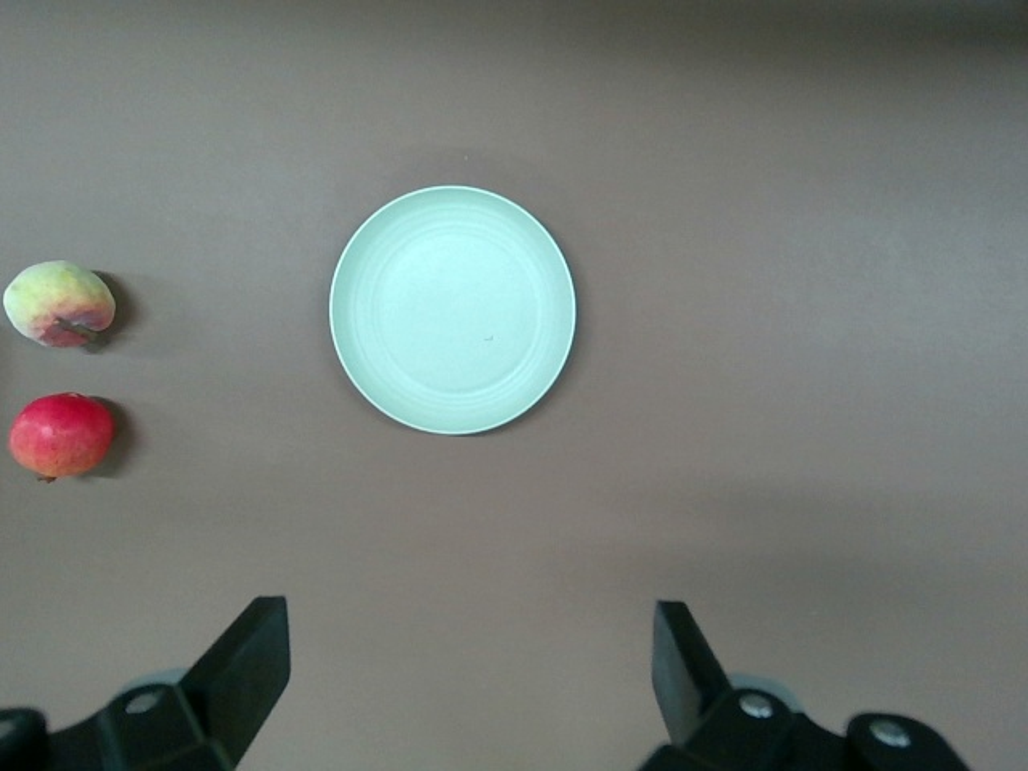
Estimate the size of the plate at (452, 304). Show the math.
Physical span ≈ 22.9 cm
Edge pixels: (452, 187), (452, 432)
Span in pixels = 432 − 187 = 245 px
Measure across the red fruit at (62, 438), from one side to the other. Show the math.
Physical span ≈ 7.6 cm
Edge pixels: (51, 395), (71, 474)
Span in pixels = √((71 − 51)² + (474 − 395)²) = 81 px
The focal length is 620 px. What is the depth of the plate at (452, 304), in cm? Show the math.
Distance from the camera = focal length × physical span ÷ span in pixels = 620 × 22.9 ÷ 245 = 58.0 cm
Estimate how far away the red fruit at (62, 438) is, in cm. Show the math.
Distance from the camera = focal length × physical span ÷ span in pixels = 620 × 7.6 ÷ 81 = 58.2 cm
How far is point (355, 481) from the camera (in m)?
0.620
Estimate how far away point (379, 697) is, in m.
0.644
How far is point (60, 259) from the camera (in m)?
0.605
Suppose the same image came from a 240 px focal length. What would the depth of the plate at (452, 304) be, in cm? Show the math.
Distance from the camera = focal length × physical span ÷ span in pixels = 240 × 22.9 ÷ 245 = 22.4 cm
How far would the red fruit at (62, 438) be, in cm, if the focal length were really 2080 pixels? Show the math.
Distance from the camera = focal length × physical span ÷ span in pixels = 2080 × 7.6 ÷ 81 = 195.2 cm
